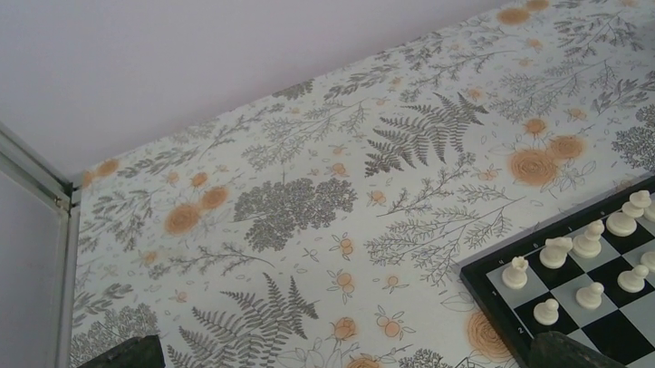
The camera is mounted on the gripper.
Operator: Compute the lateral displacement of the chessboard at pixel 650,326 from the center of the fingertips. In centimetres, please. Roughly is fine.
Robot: 21 centimetres right.
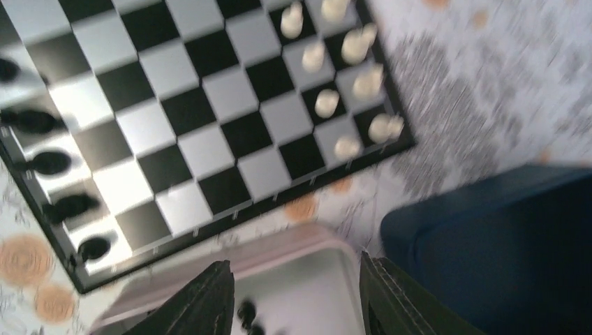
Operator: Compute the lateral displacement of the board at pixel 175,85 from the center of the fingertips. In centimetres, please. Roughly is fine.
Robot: 9 centimetres left.
